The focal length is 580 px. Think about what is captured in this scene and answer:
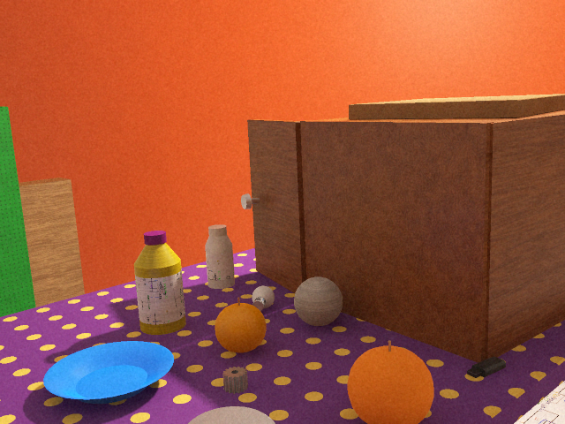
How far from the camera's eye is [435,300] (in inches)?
27.82

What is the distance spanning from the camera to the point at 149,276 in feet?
2.562

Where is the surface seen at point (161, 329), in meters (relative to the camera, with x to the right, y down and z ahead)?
(-0.164, 0.161, 0.796)

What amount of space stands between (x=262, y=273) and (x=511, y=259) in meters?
0.469

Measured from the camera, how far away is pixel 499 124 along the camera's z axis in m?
0.624

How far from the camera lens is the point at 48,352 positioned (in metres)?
0.759

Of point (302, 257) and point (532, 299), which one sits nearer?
point (532, 299)

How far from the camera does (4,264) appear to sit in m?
2.172

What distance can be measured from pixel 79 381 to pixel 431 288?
16.83 inches

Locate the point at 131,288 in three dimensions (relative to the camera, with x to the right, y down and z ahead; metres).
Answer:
(-0.258, 0.131, 1.000)

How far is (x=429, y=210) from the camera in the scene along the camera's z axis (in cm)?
69.2

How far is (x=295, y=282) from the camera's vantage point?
0.919 metres

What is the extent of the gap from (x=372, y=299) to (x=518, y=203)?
0.763 feet

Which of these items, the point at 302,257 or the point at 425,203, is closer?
the point at 425,203

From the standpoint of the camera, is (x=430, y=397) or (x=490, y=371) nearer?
(x=430, y=397)

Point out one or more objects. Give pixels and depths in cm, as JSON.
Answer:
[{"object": "bottle", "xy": [219, 258], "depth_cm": 96.4}, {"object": "ball", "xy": [318, 301], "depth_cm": 76.6}, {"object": "box", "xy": [460, 108], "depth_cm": 72.2}, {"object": "plate", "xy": [109, 371], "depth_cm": 68.7}]

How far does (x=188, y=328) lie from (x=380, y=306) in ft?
0.879

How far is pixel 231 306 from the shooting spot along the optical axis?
727 mm
